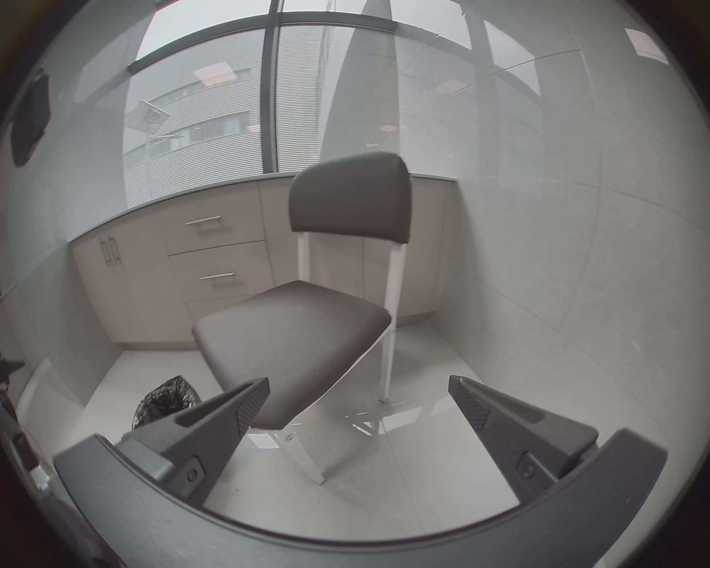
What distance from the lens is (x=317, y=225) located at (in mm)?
514

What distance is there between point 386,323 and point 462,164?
72.8 centimetres

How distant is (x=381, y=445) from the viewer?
50.5 centimetres

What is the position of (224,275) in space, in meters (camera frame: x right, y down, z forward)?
(-0.522, -0.037, 0.673)

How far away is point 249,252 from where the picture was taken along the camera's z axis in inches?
26.68

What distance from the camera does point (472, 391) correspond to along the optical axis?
69mm

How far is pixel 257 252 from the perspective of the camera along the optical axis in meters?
0.69

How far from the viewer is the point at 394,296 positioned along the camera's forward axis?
1.490ft

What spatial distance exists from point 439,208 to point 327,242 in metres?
0.50

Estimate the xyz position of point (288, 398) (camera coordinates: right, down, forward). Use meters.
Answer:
(-0.092, 0.157, 0.232)

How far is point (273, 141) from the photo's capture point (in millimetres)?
851

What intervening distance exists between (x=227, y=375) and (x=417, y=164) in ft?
3.96

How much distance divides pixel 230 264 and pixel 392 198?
66.1cm

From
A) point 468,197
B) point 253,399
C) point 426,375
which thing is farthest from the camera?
point 426,375

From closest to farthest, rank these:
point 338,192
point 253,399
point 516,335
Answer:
point 253,399, point 338,192, point 516,335

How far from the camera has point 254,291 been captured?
0.75 metres

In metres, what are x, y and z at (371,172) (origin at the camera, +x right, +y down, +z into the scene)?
(0.035, -0.238, 0.372)

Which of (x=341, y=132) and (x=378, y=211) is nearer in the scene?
(x=378, y=211)

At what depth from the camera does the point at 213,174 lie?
0.84 metres

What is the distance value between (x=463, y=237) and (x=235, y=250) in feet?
3.06

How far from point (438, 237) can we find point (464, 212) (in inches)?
6.28

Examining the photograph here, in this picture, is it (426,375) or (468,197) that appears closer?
(468,197)

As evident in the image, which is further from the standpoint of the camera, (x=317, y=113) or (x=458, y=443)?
(x=317, y=113)
